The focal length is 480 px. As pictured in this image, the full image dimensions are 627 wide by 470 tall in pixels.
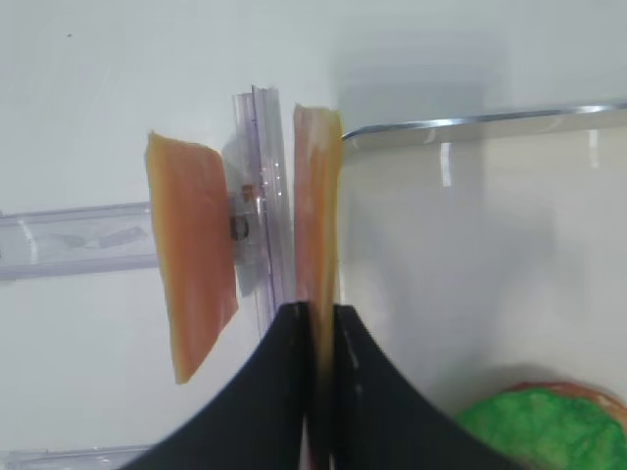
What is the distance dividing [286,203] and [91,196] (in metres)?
0.103

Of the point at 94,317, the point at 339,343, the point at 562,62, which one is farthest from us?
the point at 94,317

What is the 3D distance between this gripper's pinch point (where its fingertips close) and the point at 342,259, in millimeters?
135

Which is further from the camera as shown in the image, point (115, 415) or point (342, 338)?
point (115, 415)

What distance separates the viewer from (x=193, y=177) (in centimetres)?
18.7

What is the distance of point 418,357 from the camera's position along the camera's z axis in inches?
10.29

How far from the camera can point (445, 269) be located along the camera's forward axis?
0.254 metres

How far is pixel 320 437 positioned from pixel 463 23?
208 mm

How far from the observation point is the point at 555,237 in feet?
0.818

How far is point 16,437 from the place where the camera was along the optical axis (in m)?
0.273

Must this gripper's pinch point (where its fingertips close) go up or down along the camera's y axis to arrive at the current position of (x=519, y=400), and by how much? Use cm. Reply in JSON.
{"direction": "down", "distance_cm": 6.4}

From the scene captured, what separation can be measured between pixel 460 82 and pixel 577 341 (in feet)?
0.490

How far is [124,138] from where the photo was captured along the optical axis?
249mm

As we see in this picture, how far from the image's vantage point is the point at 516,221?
0.249m

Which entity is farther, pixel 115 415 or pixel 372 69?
pixel 115 415

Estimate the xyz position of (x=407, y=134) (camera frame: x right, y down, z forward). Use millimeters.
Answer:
(44, -38, 230)

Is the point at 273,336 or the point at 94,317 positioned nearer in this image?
the point at 273,336

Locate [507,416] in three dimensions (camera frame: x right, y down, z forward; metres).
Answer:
(0.095, 0.100, 0.239)

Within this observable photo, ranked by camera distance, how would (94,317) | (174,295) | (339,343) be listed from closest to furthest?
(339,343)
(174,295)
(94,317)

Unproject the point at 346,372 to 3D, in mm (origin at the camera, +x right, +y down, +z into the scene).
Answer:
(6, 29, 86)

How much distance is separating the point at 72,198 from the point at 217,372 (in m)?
0.121

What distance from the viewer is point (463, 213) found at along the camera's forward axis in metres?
0.250

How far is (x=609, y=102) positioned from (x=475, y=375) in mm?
154

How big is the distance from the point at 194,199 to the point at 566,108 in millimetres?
186

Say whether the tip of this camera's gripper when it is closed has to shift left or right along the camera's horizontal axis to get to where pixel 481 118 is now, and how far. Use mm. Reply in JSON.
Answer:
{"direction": "right", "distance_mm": 78}

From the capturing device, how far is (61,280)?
0.260 meters

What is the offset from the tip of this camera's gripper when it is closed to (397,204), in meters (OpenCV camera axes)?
(0.042, -0.033, 0.129)
